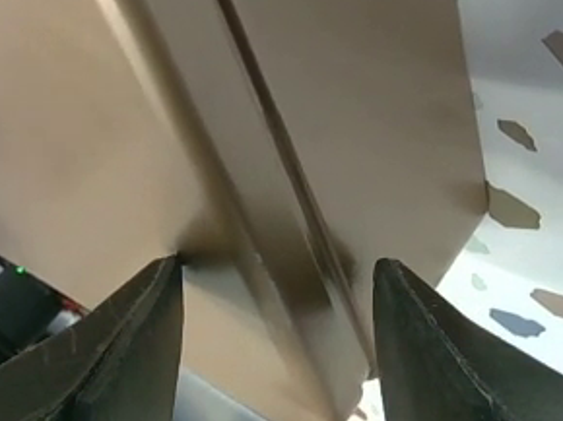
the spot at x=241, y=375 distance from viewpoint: 17.9 cm
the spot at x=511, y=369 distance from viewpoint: 9.1 cm
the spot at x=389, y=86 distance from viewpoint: 14.0 cm
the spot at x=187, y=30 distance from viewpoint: 10.3 cm
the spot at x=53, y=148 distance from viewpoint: 15.0 cm
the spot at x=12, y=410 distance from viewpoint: 7.8 cm
